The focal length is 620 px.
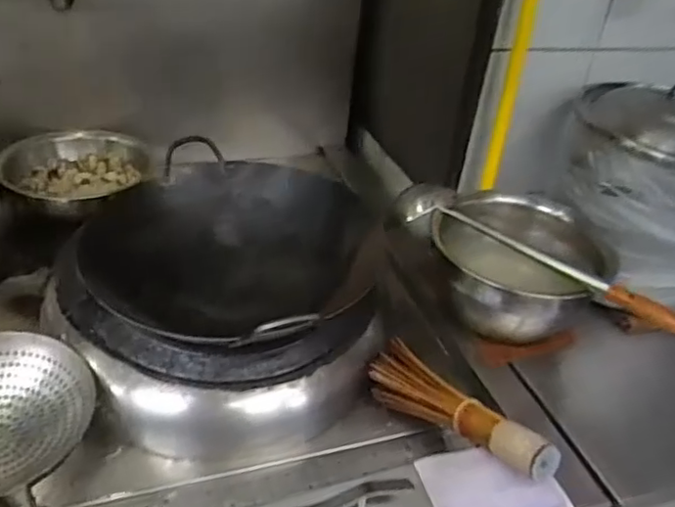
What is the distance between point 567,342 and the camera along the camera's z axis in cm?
99.9

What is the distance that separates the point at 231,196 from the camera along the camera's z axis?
1099 millimetres

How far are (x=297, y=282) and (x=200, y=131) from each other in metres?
0.95

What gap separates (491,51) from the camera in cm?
114.2

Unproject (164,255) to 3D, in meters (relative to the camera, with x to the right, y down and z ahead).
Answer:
(-0.290, 0.004, 1.046)

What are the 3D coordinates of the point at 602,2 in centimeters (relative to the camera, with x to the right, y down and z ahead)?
(52.4, -49.7, 123.0)

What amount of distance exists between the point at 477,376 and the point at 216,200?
0.53 meters

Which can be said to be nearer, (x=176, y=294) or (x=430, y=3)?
(x=176, y=294)

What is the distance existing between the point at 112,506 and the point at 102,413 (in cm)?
11.8

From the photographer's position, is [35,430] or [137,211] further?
[137,211]

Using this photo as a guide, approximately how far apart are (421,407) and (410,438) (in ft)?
0.23

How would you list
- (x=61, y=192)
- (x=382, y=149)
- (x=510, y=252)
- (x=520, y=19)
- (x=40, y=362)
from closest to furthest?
(x=40, y=362) < (x=510, y=252) < (x=520, y=19) < (x=61, y=192) < (x=382, y=149)

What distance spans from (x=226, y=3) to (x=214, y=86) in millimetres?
219

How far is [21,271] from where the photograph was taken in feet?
3.52

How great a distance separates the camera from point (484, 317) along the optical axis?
1.00m

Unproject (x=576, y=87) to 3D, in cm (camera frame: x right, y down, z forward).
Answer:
(53.5, -37.1, 139.0)

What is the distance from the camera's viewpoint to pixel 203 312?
3.280 feet

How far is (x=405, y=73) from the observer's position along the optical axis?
137.3cm

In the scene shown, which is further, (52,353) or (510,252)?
(510,252)

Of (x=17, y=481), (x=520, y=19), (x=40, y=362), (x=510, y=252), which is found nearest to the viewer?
(x=17, y=481)

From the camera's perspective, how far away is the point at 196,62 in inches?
67.05

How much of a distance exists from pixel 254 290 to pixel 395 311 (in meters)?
0.28

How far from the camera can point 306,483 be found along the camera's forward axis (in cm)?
81.2
